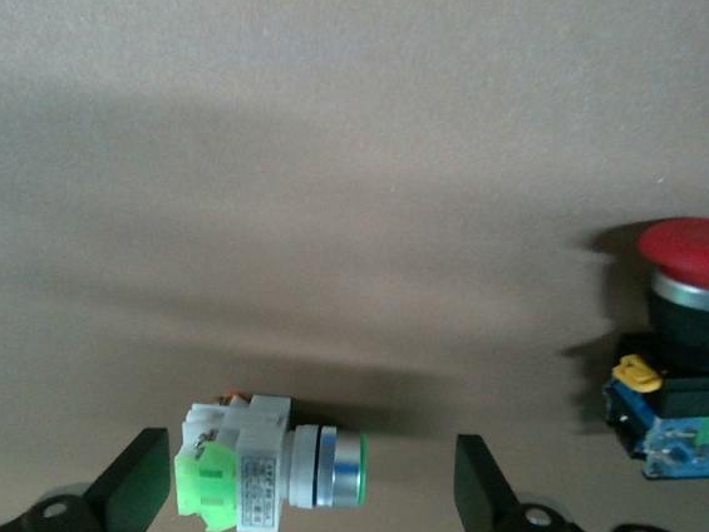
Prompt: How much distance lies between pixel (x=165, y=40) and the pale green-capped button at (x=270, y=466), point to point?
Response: 13.2 cm

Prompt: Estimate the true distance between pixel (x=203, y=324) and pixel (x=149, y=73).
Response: 8.1 cm

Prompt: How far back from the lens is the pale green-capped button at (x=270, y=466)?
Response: 15.2 cm

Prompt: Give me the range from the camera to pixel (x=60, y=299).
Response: 16.5 cm

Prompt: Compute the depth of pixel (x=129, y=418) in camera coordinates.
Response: 17.9 cm

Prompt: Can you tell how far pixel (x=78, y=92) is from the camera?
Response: 14.4 cm

